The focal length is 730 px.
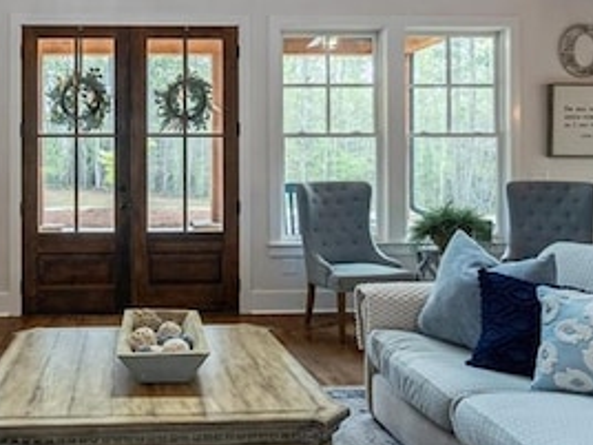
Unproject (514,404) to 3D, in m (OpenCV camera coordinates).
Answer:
(0.64, 0.55, 2.48)

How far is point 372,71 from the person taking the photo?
19.8 ft

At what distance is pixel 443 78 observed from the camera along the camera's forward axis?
6.19 metres

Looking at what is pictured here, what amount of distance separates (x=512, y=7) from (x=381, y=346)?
12.6 ft

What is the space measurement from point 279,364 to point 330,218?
9.07 feet

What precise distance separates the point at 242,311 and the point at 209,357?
3.12m

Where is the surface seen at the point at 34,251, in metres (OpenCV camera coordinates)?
(-2.03, 0.24, 5.45)

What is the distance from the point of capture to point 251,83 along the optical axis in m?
5.69

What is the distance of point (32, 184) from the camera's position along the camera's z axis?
5392mm

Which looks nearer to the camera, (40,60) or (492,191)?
(40,60)

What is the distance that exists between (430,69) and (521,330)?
12.0ft

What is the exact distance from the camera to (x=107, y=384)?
7.84 ft

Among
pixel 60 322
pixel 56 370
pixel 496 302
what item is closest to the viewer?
pixel 56 370

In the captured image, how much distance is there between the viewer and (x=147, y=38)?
18.0ft

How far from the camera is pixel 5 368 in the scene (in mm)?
2487

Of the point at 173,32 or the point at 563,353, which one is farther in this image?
the point at 173,32

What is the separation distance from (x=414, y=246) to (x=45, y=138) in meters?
3.01

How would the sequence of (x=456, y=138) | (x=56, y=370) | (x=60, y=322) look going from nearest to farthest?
(x=56, y=370)
(x=60, y=322)
(x=456, y=138)

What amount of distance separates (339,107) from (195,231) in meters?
1.52

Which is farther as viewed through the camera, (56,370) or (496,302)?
(496,302)

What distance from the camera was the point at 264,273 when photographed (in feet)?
19.2

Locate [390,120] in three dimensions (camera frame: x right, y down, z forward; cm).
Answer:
(71, -82, 605)

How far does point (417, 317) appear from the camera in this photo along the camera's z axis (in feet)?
11.2
